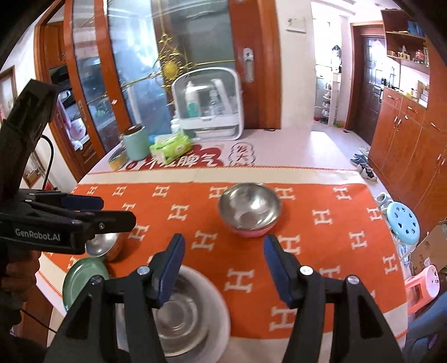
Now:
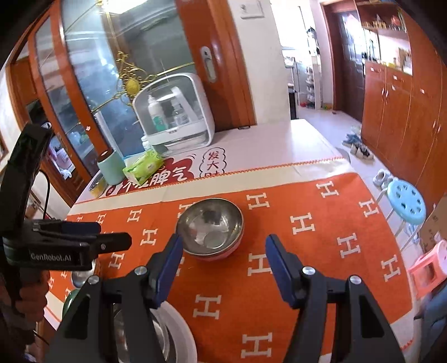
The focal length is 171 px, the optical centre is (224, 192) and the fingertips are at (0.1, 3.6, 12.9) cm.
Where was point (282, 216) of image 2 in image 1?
[305, 208]
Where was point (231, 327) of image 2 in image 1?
[261, 301]
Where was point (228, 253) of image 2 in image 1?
[263, 232]
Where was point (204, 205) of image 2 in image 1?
[245, 188]
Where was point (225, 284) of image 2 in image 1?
[257, 260]
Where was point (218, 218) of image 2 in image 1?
[256, 200]
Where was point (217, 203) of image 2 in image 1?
[257, 187]
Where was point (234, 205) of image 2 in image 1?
[273, 191]
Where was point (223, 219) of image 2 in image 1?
[261, 202]
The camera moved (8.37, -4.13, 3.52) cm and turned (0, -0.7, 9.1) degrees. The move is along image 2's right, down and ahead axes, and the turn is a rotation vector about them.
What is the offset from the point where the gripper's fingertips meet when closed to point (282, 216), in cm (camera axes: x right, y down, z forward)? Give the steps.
Same point in image 1: (305, 208)
Lens distortion: too large to triangulate
Depth ~ 33.5 cm
Right of the camera ~ 12.0 cm
Down from the camera ~ 5.0 cm
From the fingertips = (right, down, depth) - fingertips = (12.0, 5.0, 33.5) - (0.1, 3.6, 12.9) = (11.9, 1.4, 20.6) cm
If I closed now, would that point be between the fingertips? no
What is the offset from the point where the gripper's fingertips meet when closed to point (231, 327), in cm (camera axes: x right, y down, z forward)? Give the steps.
Same point in image 1: (261, 301)
Lens distortion: too large to triangulate
Depth ~ 20.4 cm
Right of the camera ~ 1.1 cm
Down from the camera ~ 21.2 cm
From the fingertips = (right, down, depth) - fingertips = (1.1, 21.2, 20.4) - (0.1, 3.6, 12.9) = (1.0, 17.6, 7.5) cm
If I closed now, would that point be between the fingertips? no
